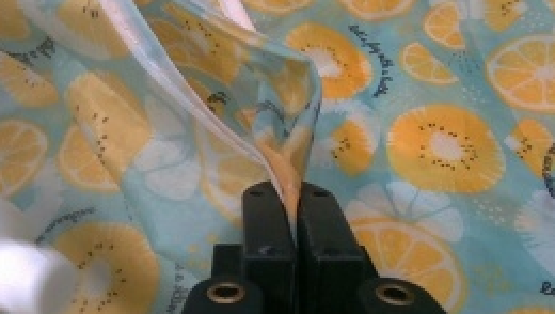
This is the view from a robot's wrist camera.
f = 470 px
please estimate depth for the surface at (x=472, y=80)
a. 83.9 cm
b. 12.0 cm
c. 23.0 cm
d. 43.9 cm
c.
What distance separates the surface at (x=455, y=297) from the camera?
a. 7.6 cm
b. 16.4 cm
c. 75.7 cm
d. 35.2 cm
b.
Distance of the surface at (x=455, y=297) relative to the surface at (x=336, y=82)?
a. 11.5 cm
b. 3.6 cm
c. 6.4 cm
a.
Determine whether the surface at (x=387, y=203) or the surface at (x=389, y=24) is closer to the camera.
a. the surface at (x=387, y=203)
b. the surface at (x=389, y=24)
a.
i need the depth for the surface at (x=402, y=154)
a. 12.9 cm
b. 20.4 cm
b.
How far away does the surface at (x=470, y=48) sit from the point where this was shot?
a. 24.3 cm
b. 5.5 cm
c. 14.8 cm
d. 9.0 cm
a.
